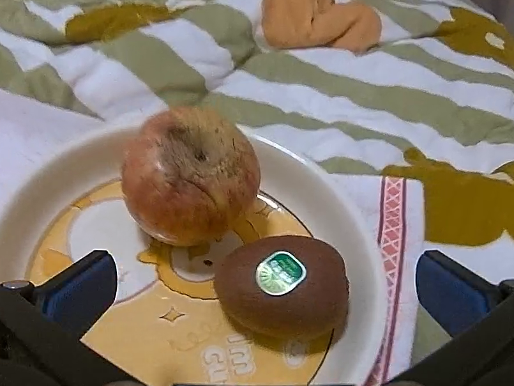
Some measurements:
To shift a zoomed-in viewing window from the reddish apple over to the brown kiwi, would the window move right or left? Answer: right
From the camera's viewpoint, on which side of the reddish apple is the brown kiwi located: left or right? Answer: right
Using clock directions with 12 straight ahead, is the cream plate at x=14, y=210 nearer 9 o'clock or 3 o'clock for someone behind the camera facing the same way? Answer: 9 o'clock
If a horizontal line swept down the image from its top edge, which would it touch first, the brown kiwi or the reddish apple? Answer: the reddish apple
